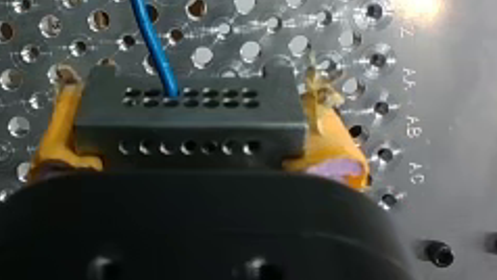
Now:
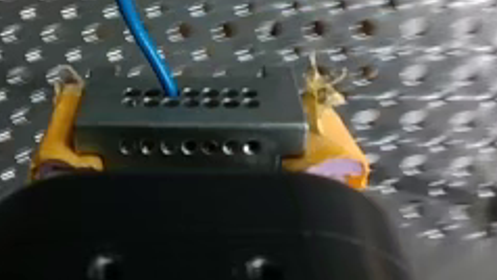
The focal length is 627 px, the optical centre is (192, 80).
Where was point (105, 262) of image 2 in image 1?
on the gripper
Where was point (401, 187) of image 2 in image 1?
hidden
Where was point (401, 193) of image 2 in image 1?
hidden
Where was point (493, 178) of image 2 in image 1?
hidden
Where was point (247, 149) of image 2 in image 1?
moved
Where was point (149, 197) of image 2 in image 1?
on the gripper
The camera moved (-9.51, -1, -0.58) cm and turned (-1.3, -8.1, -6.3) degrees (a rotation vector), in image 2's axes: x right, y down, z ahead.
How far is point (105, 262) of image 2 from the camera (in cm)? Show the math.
Same point in image 1: it moves with the camera, so can't triangulate
Depth by eye ≈ 7.6 cm
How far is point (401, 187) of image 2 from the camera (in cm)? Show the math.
Same point in image 1: hidden, so can't triangulate
Depth by eye ≈ 29.6 cm
